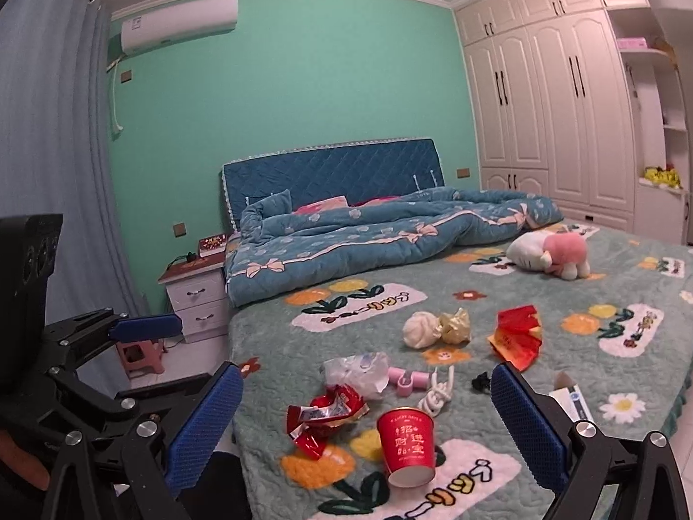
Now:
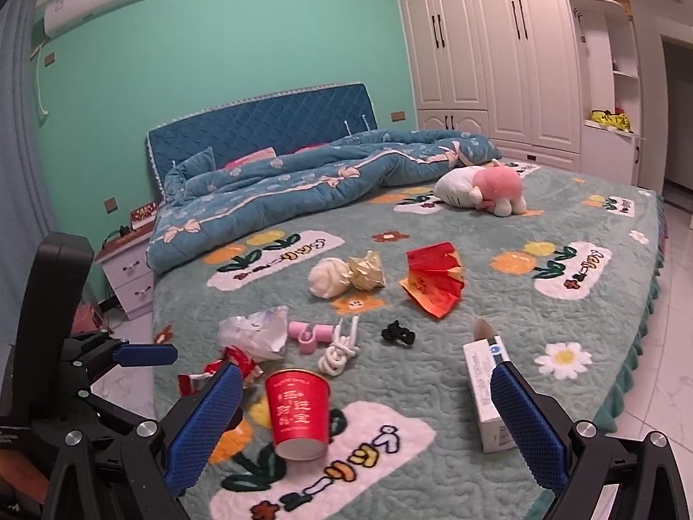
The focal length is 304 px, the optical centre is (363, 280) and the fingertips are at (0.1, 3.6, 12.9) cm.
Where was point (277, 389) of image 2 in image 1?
[393, 424]
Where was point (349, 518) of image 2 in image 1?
out of view
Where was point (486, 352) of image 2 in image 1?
[566, 399]
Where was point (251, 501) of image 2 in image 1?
out of view
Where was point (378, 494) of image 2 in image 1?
[475, 515]
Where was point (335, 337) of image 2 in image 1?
[433, 383]
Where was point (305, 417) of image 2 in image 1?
[421, 448]
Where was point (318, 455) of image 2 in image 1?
[422, 483]
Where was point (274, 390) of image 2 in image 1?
[391, 425]
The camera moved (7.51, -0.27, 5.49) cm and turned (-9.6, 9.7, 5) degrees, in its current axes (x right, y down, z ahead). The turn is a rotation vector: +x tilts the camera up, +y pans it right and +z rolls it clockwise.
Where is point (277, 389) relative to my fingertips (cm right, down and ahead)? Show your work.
Same point in image 1: (393, 424)
Lens distortion: too large to triangulate
Depth by eye ≈ 27.5 cm
Right of the camera ≈ -8.4 cm
Down from the camera ≈ 10.7 cm
Offset = (right, down, depth) - fingertips = (-8.4, 10.7, 27.5) - (0.1, 3.6, 12.9) = (-8.5, 7.1, 14.6) cm
Between the fingers? no
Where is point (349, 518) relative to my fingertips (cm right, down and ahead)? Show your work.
Same point in image 1: out of view, so can't triangulate
Depth by eye ≈ 19.9 cm
Right of the camera ≈ -1.2 cm
Down from the camera ≈ 20.2 cm
Offset = (right, down, depth) - fingertips = (-1.2, 20.2, 19.9) - (0.1, 3.6, 12.9) = (-1.3, 16.6, 7.0) cm
Between the fingers? no
